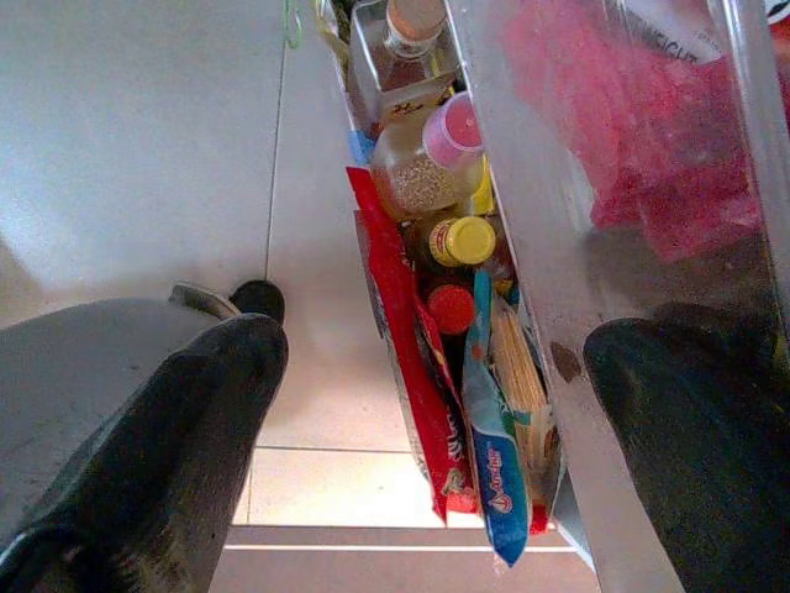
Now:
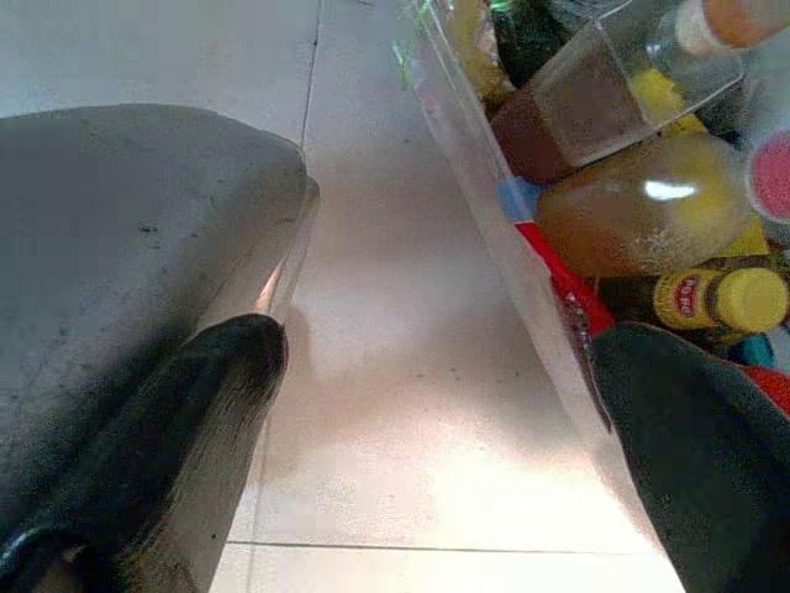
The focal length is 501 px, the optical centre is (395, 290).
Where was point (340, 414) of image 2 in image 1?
[313, 328]
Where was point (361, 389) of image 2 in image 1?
[329, 308]
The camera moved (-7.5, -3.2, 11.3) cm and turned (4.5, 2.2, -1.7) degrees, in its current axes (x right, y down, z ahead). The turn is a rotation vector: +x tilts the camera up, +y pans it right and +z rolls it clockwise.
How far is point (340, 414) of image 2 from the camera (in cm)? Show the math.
Match in image 1: (313, 328)
Lens distortion: small
With the camera's turn undone = (313, 328) rotated by (-4.5, -2.2, 1.7) degrees = (291, 366)
Parallax in x = 291 - 340 = -49 px
Pixels from centre = 291 - 395 = -104 px
Depth = (focal length * move right - pixels from centre * move ahead) / parallax = (501 * (-7.5) - (-104) * 11.3) / (-49) = (-3757.5 - (-1175.2)) / (-49) = -2582.3 / (-49) = 52.7 cm
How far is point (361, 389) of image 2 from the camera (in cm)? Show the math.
Match in image 1: (329, 308)
Lens distortion: small
With the camera's turn undone = (329, 308) rotated by (-4.5, -2.2, 1.7) degrees = (308, 346)
Parallax in x = 308 - 361 = -53 px
Pixels from centre = 308 - 395 = -87 px
Depth = (focal length * move right - pixels from centre * move ahead) / parallax = (501 * (-7.5) - (-87) * 11.3) / (-53) = (-3757.5 - (-983.1)) / (-53) = -2774.4 / (-53) = 52.3 cm
